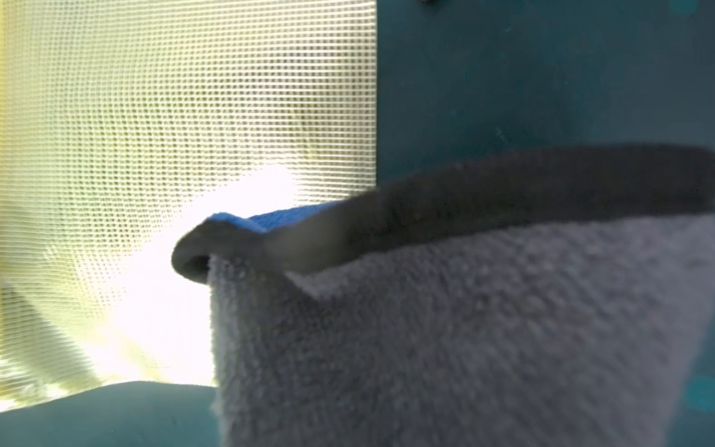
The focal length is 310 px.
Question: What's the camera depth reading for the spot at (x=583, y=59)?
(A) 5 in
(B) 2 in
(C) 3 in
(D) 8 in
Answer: (A) 5 in

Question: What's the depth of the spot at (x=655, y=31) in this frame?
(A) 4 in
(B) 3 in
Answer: (A) 4 in

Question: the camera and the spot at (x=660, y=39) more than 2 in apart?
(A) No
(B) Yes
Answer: (B) Yes

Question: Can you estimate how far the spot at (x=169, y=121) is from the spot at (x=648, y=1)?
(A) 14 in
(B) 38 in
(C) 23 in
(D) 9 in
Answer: (D) 9 in

